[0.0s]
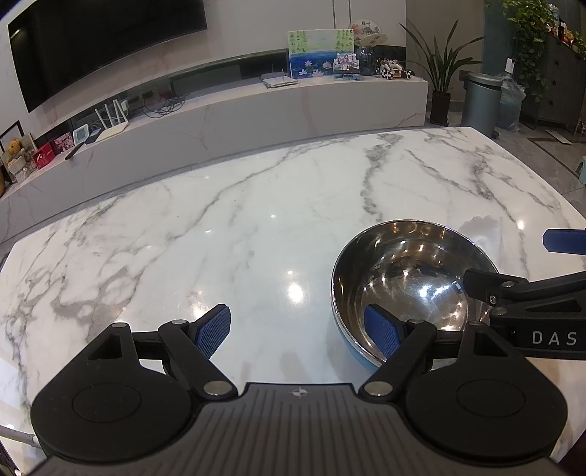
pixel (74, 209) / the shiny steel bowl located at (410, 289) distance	1768mm.
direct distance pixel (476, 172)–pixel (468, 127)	235mm.
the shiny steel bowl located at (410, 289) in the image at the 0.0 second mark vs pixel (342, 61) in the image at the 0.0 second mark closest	The shiny steel bowl located at (410, 289) in the image at the 0.0 second mark.
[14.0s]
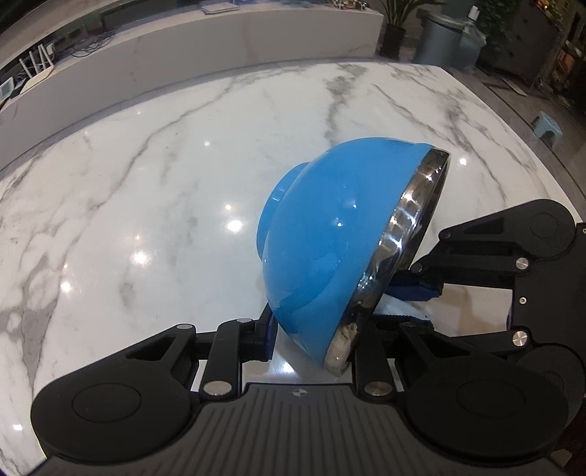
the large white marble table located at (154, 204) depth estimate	220mm.
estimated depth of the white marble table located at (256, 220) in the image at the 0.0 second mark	335mm.
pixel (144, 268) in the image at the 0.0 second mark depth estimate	294mm.
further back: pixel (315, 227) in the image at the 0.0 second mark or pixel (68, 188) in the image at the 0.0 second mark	Pixel (68, 188) in the image at the 0.0 second mark.
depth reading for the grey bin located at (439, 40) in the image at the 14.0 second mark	1106mm.
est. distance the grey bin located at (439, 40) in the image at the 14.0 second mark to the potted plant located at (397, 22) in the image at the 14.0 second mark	276mm.
